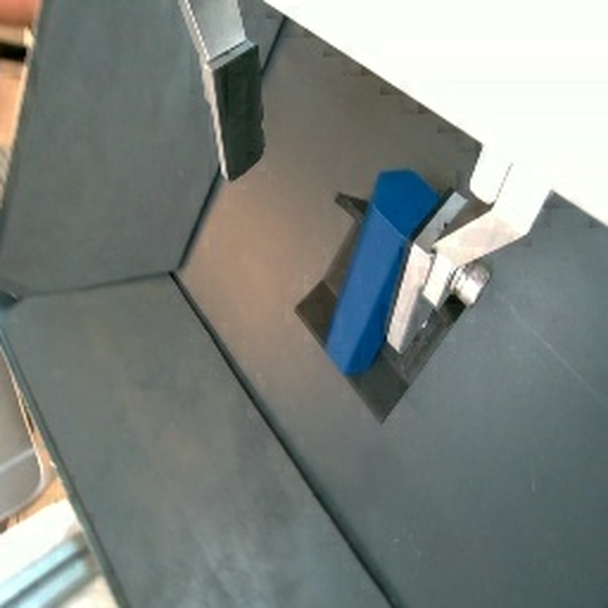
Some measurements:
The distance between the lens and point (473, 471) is 13.4 inches.
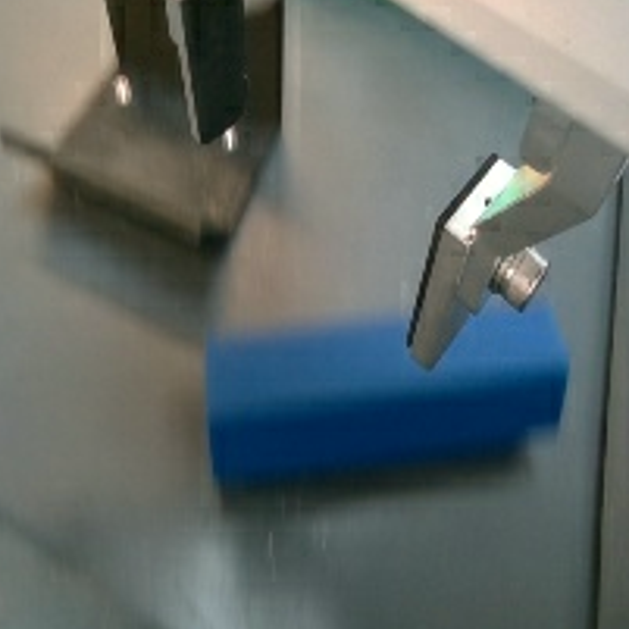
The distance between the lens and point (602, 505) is 8.8 inches.
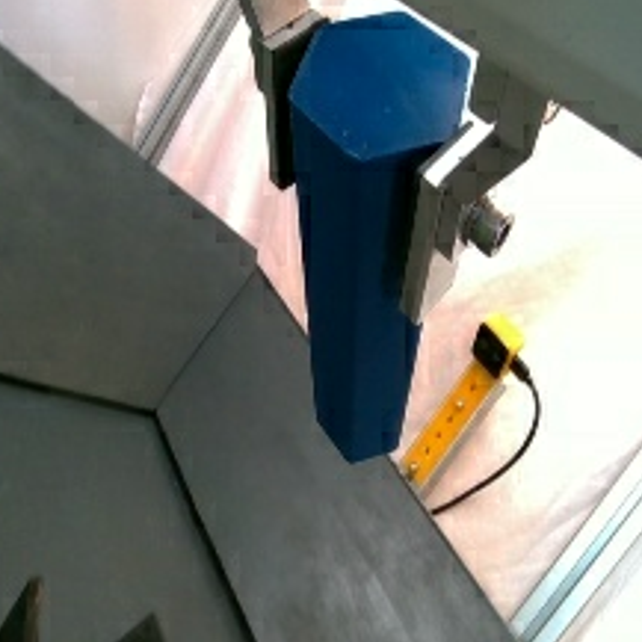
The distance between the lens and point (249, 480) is 19.2 inches.
